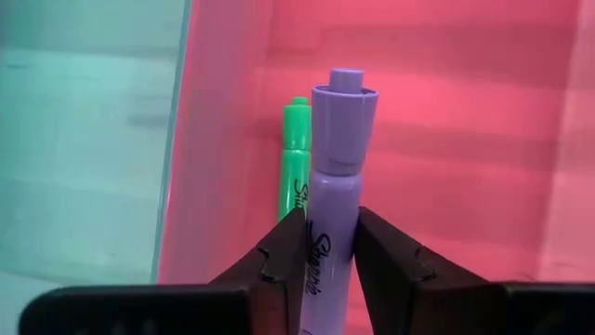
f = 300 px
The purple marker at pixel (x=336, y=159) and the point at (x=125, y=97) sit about 16.6 centimetres from each other.
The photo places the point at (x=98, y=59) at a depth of 19.2 centimetres.
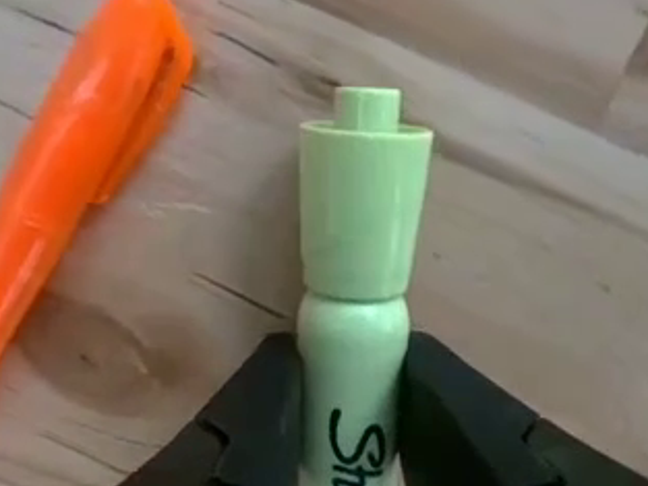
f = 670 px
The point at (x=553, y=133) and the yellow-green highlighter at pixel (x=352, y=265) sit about 3.9 centimetres from each other.
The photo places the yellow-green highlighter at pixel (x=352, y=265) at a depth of 9.1 centimetres.
